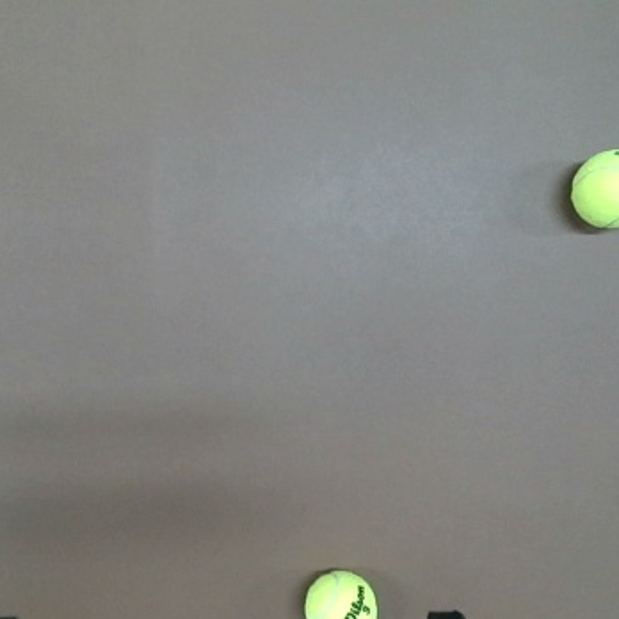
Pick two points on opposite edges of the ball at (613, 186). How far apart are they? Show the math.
Physical size ≈ 6.6 cm
Edge pixels: (613, 150), (613, 228)
Apparent size = 228 − 150 = 78 px
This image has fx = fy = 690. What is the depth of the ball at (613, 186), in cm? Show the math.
Distance = focal length × physical size / apparent size = 690 × 6.6 / 78 = 58.4 cm
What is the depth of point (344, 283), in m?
0.647
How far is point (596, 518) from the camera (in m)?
0.676
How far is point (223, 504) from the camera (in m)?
0.677
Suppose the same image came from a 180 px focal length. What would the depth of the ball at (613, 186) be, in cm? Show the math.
Distance = focal length × physical size / apparent size = 180 × 6.6 / 78 = 15.2 cm
